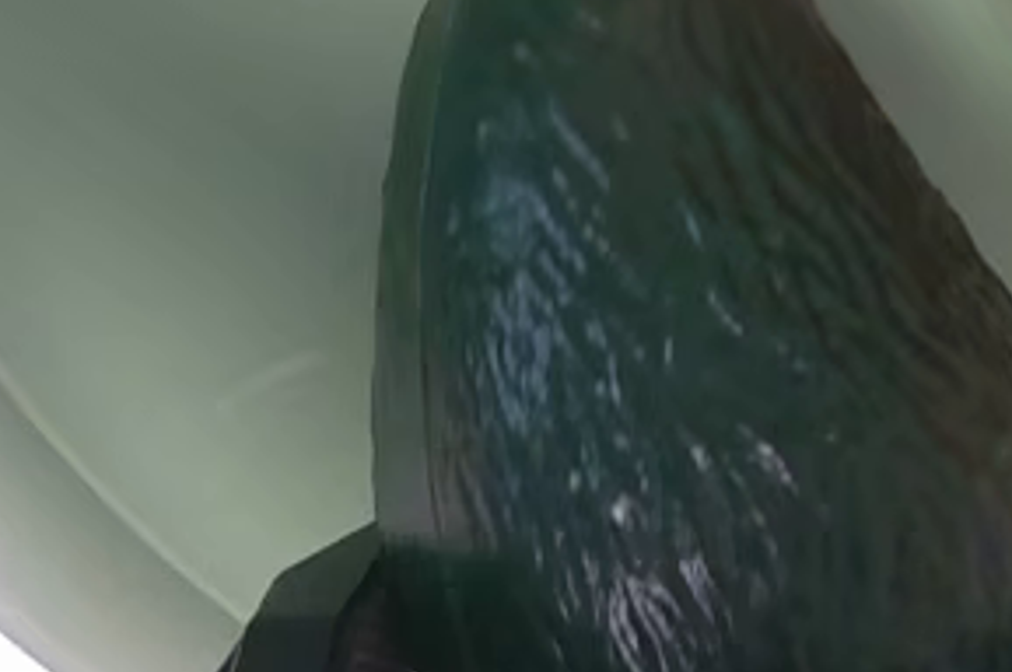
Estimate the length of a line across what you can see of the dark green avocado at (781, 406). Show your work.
True span ~ 4.9 cm
Edge pixels: (397, 599), (1008, 294)
Apparent span = sqrt((1008 - 397)**2 + (599 - 294)**2) = 683 px
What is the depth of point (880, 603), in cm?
8.7
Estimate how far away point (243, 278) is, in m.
0.123
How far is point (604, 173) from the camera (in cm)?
8.7
